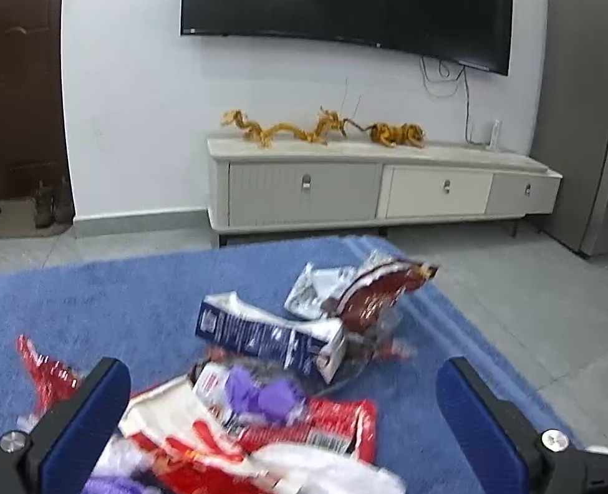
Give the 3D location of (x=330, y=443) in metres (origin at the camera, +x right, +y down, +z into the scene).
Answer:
(0.020, 0.140, 0.249)

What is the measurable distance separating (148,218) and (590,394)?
1.796 metres

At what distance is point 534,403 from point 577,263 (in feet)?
6.038

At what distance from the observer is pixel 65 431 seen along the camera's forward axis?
0.214ft

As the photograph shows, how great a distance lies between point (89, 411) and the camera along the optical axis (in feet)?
0.246

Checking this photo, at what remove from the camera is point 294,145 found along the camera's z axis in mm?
1414

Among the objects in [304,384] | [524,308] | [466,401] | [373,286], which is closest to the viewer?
[466,401]

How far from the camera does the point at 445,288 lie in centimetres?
136.5

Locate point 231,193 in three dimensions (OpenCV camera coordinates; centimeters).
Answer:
(-24.9, -18.6, 129.8)

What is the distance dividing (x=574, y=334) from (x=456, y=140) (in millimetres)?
1123

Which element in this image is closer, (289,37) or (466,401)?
(466,401)

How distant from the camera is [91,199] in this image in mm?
1443

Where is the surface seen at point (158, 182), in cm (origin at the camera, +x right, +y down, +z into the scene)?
(-60.5, -27.0, 149.9)

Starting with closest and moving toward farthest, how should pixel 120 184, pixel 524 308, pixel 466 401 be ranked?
pixel 466 401 → pixel 524 308 → pixel 120 184

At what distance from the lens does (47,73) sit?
1.580 m

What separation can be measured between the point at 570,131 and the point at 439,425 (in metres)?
2.102

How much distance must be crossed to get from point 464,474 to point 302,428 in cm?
13.4

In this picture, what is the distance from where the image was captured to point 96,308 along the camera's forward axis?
1.243 ft

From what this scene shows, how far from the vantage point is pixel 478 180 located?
160.6cm

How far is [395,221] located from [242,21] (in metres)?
1.004

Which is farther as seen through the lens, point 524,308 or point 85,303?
point 524,308

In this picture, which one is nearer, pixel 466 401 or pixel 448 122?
pixel 466 401

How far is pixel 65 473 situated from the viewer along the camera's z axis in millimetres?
59
